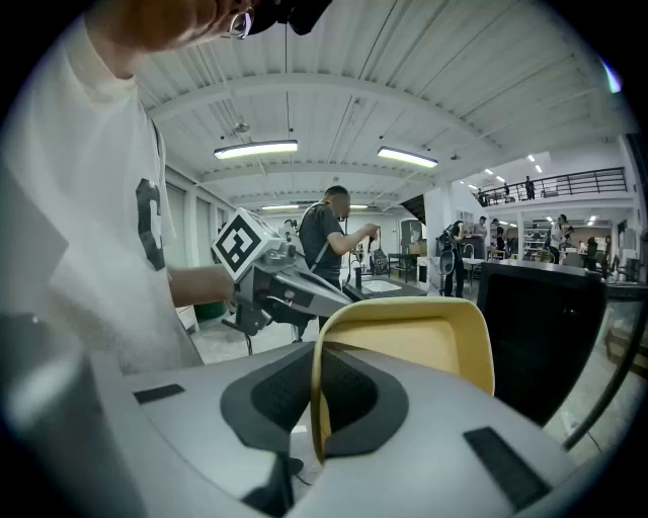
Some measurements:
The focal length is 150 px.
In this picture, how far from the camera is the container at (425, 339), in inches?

5.1 inches

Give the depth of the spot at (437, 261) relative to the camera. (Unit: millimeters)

3193 millimeters

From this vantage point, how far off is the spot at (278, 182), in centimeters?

342.7 centimeters

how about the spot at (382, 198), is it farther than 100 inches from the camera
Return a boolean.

true

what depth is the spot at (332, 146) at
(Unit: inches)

89.2 inches

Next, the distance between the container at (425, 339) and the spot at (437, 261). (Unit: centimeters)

408.6 centimeters

